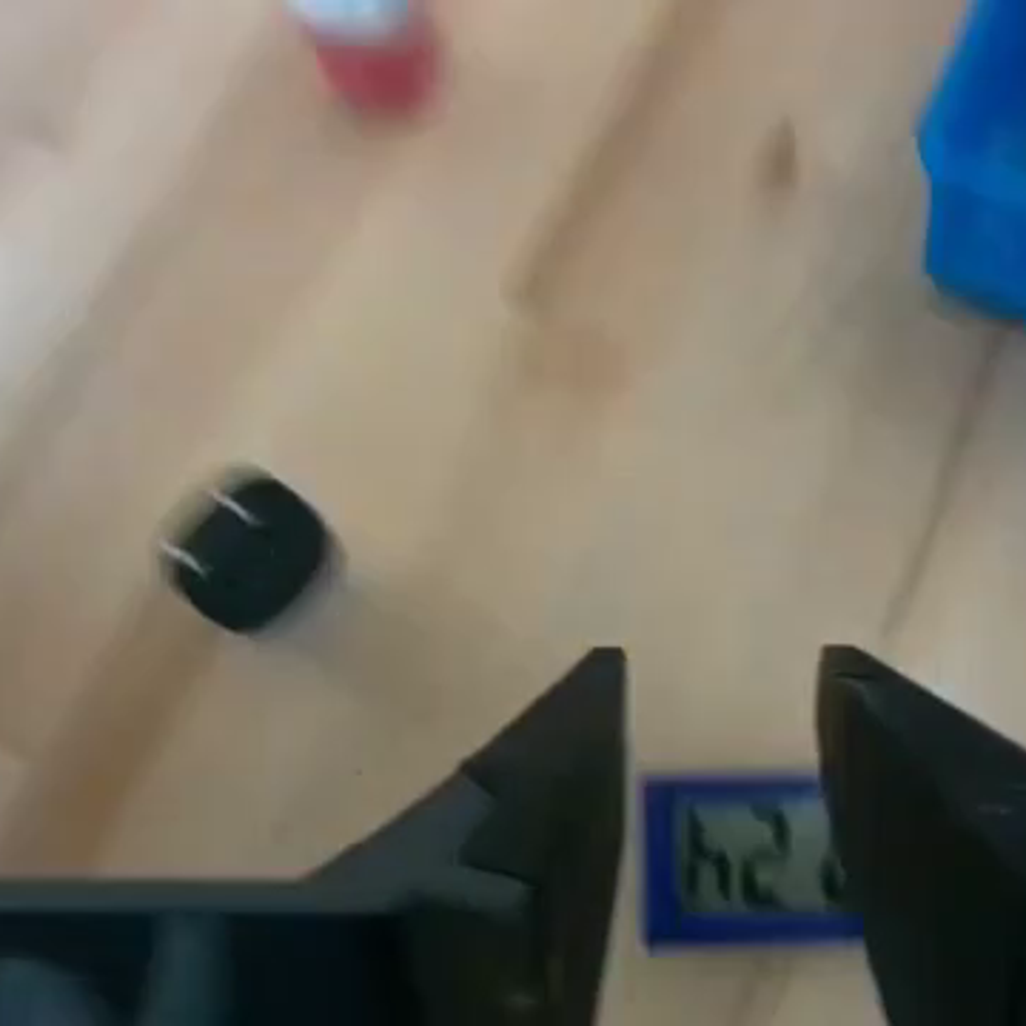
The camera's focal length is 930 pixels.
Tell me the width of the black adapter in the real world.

3.0 cm

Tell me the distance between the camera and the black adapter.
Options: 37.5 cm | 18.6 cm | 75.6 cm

18.6 cm

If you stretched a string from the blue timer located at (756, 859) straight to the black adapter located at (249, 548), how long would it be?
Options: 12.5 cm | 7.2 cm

12.5 cm

